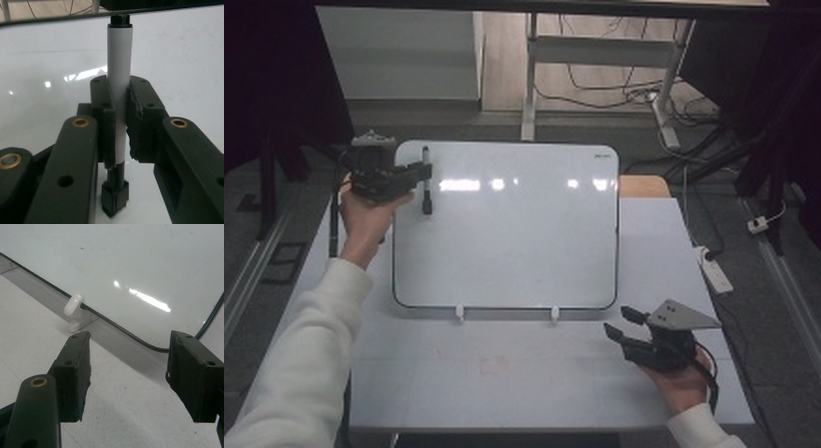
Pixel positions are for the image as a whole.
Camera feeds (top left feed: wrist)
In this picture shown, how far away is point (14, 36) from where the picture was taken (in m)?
0.114

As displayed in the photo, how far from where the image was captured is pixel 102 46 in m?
0.143

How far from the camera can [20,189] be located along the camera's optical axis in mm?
54

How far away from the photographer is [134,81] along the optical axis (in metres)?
0.105

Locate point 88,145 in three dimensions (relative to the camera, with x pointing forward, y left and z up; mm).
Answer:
(65, 8, -11)

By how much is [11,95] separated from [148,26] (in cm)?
11.8

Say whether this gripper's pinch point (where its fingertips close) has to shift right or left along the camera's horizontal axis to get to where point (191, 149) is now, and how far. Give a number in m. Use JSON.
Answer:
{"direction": "right", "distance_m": 0.025}

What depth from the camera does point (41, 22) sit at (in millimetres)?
121

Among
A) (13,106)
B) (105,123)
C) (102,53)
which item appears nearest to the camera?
(105,123)

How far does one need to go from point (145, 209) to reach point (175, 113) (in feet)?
0.270

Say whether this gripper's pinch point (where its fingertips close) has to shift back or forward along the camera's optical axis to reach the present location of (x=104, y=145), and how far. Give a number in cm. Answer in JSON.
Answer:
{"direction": "back", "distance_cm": 2.2}

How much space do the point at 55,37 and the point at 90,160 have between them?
95mm

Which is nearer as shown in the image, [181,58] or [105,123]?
[105,123]

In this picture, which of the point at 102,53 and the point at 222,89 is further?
the point at 222,89

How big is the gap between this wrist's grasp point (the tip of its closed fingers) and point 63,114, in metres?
0.038

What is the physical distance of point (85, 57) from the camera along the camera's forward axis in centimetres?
13.6

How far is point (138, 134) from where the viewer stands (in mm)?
87

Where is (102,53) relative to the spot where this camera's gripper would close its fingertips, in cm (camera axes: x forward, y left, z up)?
(3.5, 0.8, 3.6)

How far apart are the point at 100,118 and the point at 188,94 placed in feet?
0.418

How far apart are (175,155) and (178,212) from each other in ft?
0.059

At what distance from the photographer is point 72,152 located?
0.062 meters

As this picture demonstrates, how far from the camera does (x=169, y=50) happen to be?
0.576 ft

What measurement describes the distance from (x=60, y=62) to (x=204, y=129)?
14.6 cm

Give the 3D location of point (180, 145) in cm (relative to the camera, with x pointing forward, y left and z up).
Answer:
(6.7, -2.2, -1.1)

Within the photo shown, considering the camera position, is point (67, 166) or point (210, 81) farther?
point (210, 81)

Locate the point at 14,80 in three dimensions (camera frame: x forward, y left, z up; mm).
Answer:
(113, 56, 18)

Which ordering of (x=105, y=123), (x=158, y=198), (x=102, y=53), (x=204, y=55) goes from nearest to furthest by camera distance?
(x=105, y=123) < (x=102, y=53) < (x=158, y=198) < (x=204, y=55)
